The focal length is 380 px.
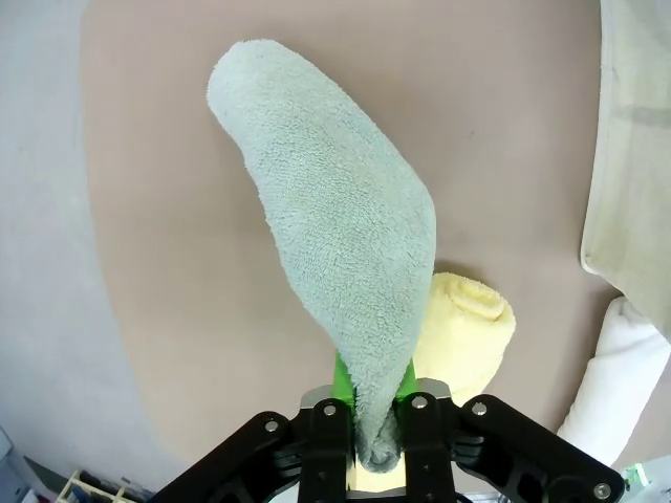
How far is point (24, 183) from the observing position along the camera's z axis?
1.270 metres

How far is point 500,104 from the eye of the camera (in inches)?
9.79

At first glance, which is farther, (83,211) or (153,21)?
(83,211)

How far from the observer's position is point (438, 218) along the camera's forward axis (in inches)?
11.39

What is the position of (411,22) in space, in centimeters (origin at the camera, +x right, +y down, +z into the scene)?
(5.6, -16.7, 23.2)

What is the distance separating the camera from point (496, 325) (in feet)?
0.819

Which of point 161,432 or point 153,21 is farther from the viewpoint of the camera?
point 161,432

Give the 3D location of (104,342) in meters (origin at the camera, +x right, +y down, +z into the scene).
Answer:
(-1.099, 0.413, 1.569)

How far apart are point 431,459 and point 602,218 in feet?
0.883

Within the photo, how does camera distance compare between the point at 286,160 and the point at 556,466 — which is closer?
the point at 556,466

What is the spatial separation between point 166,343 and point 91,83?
0.892ft

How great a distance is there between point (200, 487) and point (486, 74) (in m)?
0.290

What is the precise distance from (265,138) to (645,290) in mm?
257

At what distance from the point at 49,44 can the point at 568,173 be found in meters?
1.684

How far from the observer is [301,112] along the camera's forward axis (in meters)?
0.177

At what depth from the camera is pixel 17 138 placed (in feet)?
3.890

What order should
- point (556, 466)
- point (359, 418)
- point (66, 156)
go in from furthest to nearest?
point (66, 156)
point (359, 418)
point (556, 466)

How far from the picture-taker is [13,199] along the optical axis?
1.308 metres

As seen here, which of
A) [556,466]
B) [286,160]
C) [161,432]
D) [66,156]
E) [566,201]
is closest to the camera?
[556,466]

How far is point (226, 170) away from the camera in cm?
29.1

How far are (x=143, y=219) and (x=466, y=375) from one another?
0.996ft

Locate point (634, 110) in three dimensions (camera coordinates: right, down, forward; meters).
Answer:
(0.217, -0.105, 0.196)

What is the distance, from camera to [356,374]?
12.3cm
